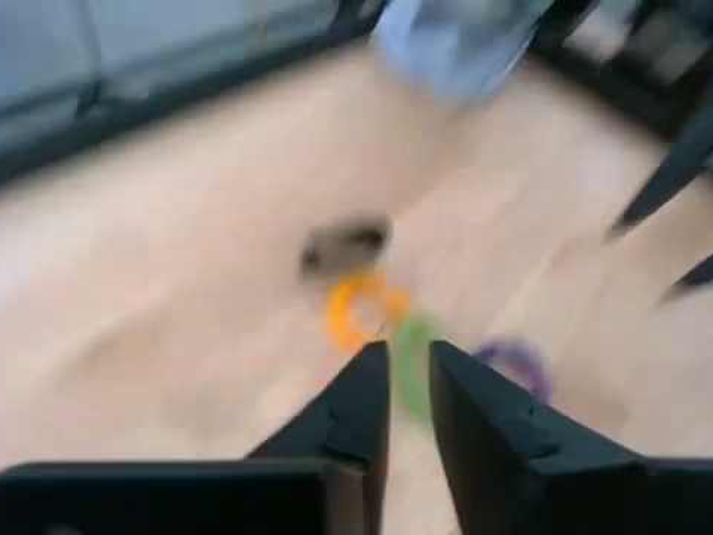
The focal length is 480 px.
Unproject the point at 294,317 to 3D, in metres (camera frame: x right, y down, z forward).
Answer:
(-0.035, 0.028, 0.273)

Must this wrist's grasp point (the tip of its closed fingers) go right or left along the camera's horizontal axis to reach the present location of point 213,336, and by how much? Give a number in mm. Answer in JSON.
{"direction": "left", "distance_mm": 88}

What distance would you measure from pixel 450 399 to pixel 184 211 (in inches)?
9.90

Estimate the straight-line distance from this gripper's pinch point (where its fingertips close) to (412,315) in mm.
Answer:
179

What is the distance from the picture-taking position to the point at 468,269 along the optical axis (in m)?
0.319

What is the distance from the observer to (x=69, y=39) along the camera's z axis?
66.29 inches

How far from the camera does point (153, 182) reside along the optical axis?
30.6 centimetres

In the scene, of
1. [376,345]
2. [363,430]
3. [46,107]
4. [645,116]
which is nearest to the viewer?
[363,430]

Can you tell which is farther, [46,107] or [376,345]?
[46,107]

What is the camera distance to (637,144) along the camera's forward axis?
0.450m

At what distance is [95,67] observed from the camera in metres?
1.627

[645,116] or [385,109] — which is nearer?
[385,109]

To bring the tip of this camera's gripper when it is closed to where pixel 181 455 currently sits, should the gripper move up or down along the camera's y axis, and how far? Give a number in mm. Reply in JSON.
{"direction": "down", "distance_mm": 66}

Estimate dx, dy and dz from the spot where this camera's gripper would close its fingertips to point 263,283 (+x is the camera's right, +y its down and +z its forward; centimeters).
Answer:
(-6.6, -1.1, 17.2)

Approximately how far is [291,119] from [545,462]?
13.62 inches

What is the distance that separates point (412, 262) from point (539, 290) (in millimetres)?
90

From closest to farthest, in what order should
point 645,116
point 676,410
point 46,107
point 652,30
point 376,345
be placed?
point 376,345 → point 652,30 → point 676,410 → point 645,116 → point 46,107

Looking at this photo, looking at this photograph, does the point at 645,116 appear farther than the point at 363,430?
Yes

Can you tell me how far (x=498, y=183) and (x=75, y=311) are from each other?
0.299 metres

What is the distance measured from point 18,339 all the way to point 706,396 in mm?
395

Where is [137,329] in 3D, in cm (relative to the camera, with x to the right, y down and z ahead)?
(-11.3, 3.2, 25.0)

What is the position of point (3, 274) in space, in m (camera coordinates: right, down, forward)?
(-0.183, 0.003, 0.251)

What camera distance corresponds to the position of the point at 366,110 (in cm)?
39.1

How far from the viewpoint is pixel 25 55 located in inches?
62.64

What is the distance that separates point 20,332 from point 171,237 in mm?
90

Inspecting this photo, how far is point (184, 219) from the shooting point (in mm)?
295

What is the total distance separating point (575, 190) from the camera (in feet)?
1.281
